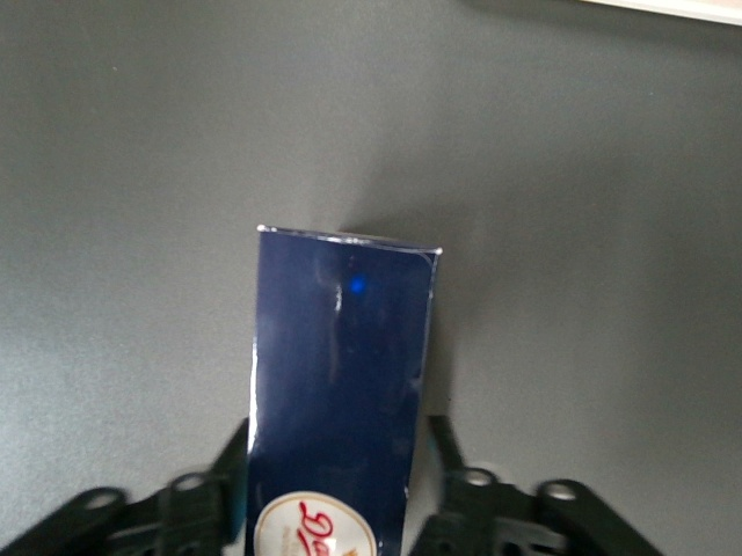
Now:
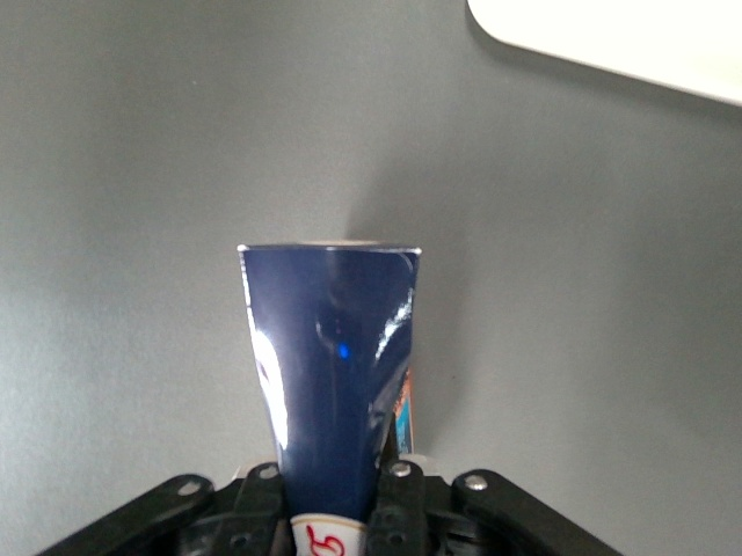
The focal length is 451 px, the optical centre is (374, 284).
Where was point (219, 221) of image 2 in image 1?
[160, 233]
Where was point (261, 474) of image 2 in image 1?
on the gripper
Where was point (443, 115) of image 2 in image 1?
[422, 75]
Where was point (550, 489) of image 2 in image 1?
hidden
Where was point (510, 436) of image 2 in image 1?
[540, 471]
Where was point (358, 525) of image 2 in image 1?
moved
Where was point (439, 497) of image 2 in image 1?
on the gripper
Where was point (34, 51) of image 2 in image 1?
out of view
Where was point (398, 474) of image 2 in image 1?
on the gripper
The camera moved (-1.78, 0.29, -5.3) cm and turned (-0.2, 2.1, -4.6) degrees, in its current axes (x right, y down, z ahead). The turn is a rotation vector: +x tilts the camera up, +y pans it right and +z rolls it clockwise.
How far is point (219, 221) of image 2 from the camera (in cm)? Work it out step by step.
In image 1: (160, 233)
Lens distortion: small
Corrected for the turn = (160, 233) rotated by (0.2, -2.1, 4.6) degrees = (144, 212)
Disparity in x = 144 - 219 = -75 px
Pixels from centre = 144 - 374 = -230 px
Depth = (focal length * move right - pixels from centre * move ahead) / disparity = (451 * (-1.78) - (-230) * (-5.3)) / (-75) = (-802.78 - 1219) / (-75) = -2021.78 / (-75) = 27.0 cm
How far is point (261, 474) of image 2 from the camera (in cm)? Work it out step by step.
In image 1: it moves with the camera, so can't triangulate
Estimated depth ≈ 11.6 cm
